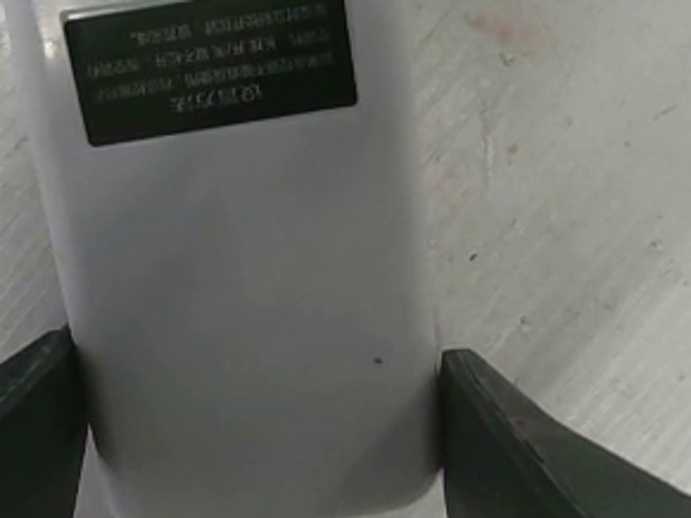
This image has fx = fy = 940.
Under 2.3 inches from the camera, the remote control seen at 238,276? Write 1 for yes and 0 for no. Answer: 0
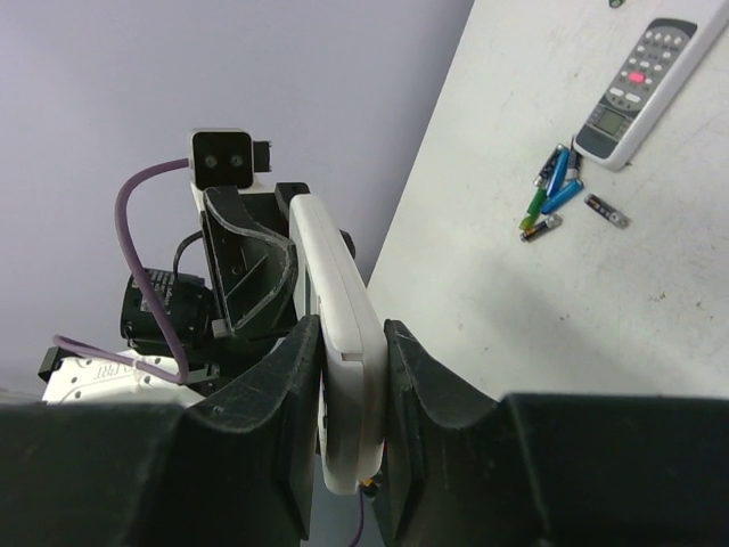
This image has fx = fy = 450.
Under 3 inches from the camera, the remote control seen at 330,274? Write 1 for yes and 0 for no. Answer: 0
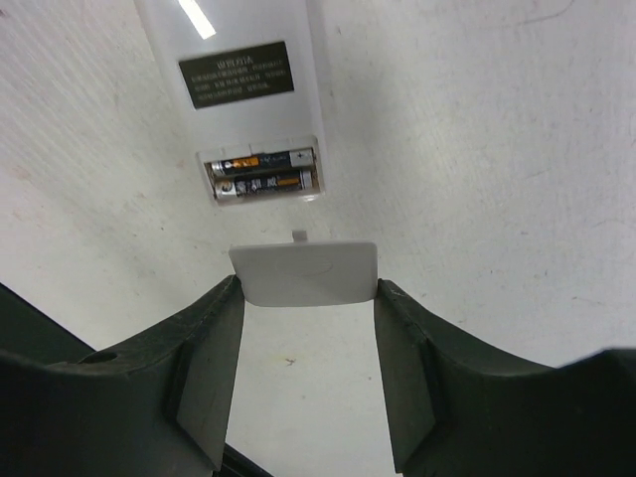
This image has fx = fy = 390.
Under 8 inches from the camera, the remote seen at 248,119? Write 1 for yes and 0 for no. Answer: 1
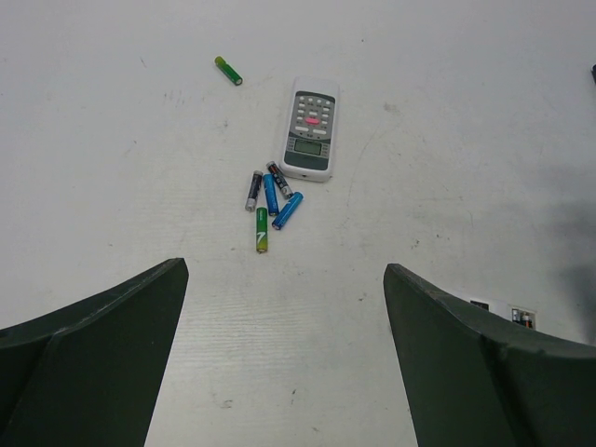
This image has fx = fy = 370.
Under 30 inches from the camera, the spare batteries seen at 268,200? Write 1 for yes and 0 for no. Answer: 1
